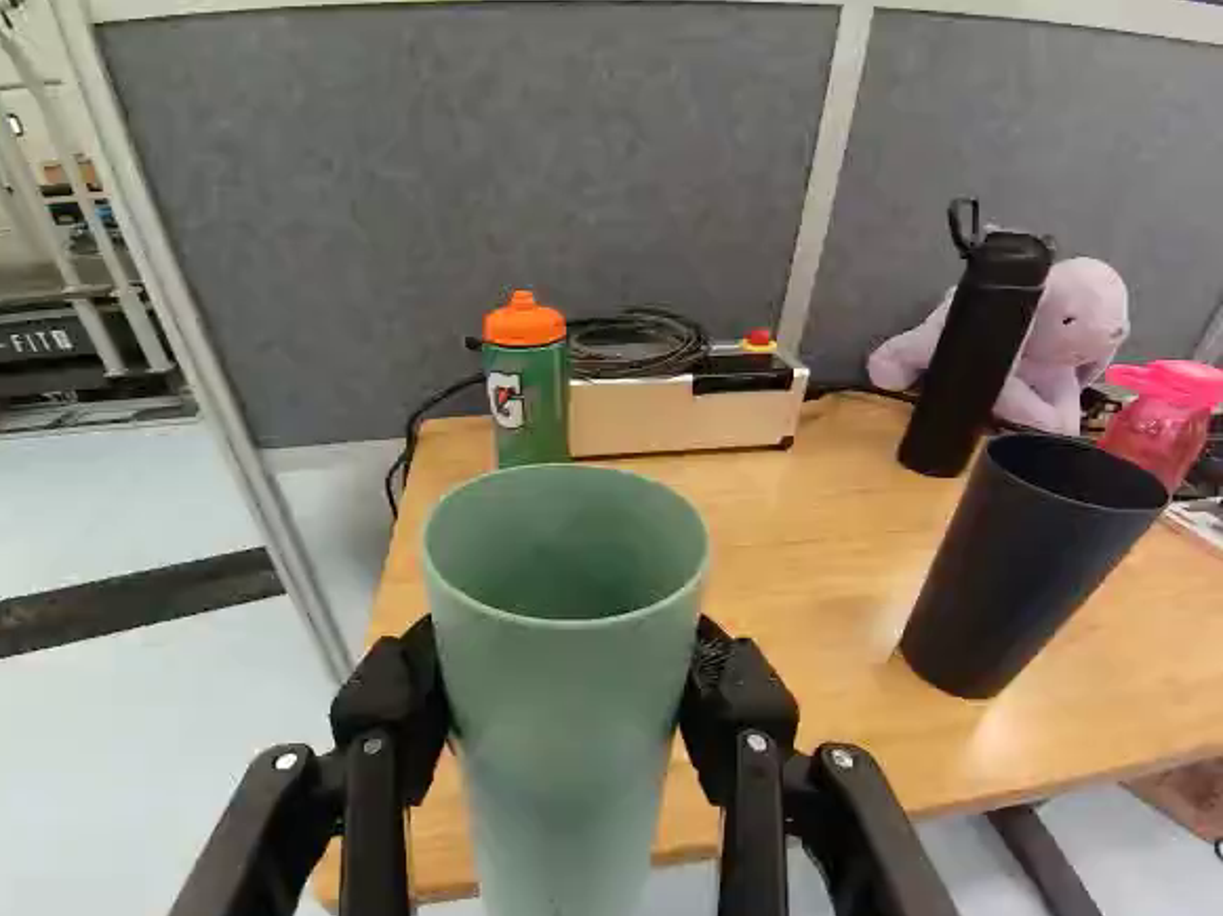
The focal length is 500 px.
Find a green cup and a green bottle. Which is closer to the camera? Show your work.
Green cup: pixel (560, 567), depth ≈ 17.6 cm
Green bottle: pixel (523, 333), depth ≈ 41.7 cm
Comparison: 17.6 < 41.7
Closer to the camera: green cup
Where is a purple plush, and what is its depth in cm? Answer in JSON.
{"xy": [1080, 325], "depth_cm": 56.3}
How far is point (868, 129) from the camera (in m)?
0.64
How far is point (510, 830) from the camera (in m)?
0.15
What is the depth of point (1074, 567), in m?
0.27
